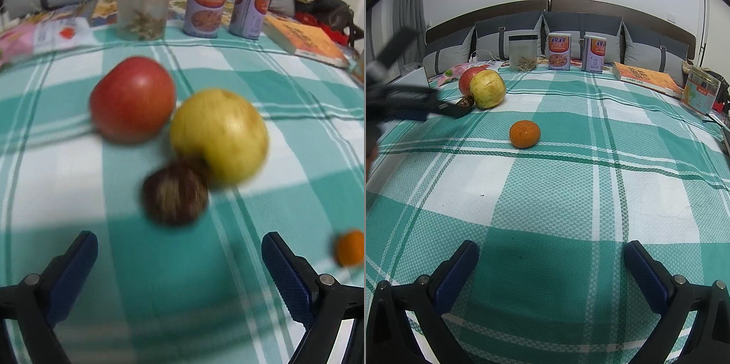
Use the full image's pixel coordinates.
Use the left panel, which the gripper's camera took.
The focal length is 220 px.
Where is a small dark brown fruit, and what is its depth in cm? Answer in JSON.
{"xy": [175, 195], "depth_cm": 12.8}
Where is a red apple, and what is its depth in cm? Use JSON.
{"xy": [132, 99], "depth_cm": 13.6}
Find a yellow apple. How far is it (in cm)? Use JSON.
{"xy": [220, 135], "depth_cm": 11.8}
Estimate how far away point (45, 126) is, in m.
0.18
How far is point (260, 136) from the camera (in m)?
0.12
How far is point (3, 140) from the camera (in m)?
0.17
